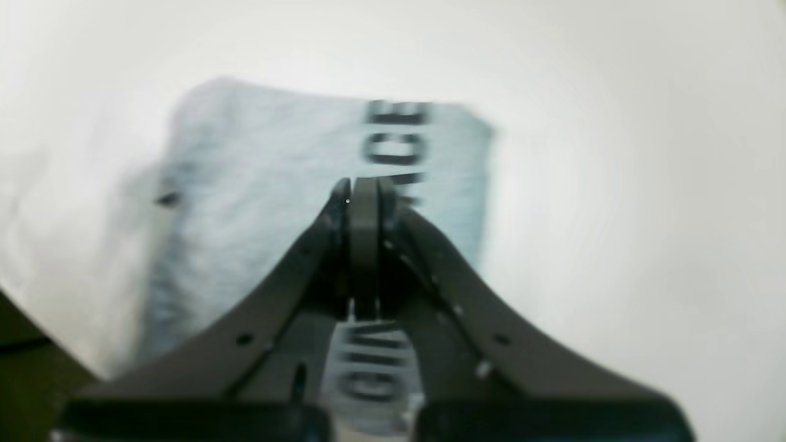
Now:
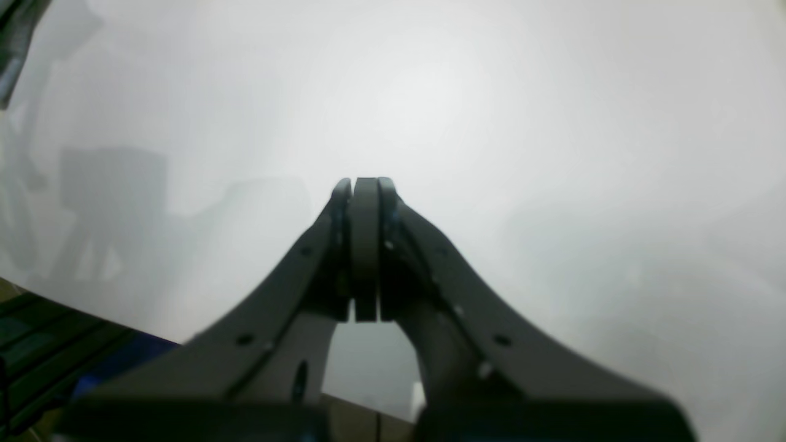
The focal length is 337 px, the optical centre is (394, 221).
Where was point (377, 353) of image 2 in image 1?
out of view
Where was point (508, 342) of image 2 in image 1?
on the gripper
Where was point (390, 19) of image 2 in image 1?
hidden
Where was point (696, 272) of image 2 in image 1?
out of view
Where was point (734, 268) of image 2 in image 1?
out of view
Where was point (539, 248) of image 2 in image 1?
out of view
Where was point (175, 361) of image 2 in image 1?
on the gripper
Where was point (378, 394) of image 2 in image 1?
out of view
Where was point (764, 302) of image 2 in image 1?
out of view
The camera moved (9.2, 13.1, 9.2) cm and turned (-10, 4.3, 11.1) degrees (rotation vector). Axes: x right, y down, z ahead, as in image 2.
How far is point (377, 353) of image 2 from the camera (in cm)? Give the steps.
Match in image 1: out of view, so can't triangulate
Estimated depth ≈ 18.9 cm
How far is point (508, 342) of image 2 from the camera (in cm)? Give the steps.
Match in image 1: it moves with the camera, so can't triangulate
Estimated depth ≈ 5.7 cm
